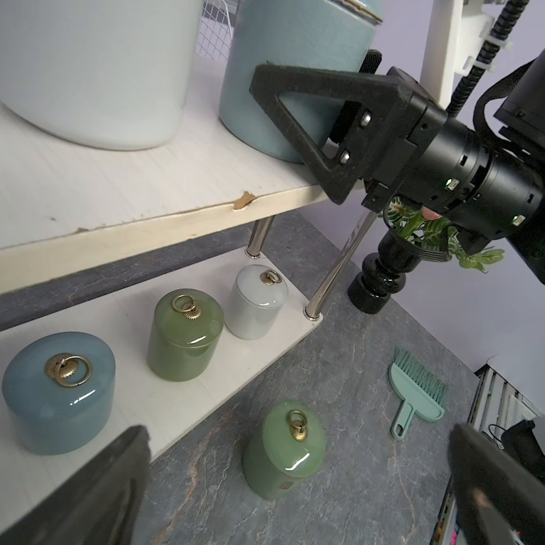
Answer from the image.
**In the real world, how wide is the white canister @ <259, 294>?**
Just about 6.6 centimeters.

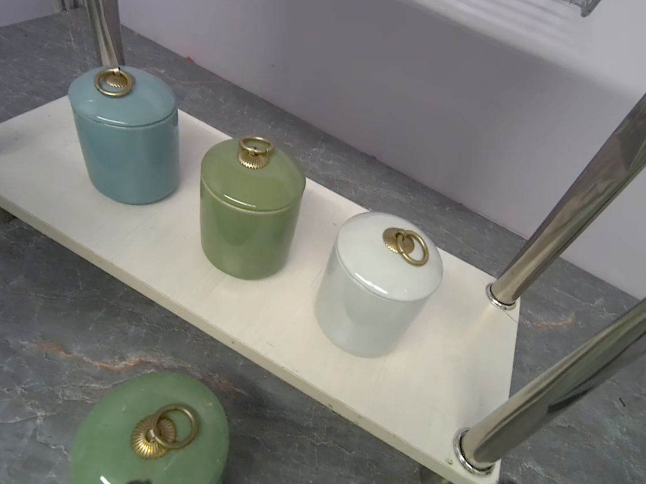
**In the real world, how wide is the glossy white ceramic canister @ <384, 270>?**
Just about 6.8 centimeters.

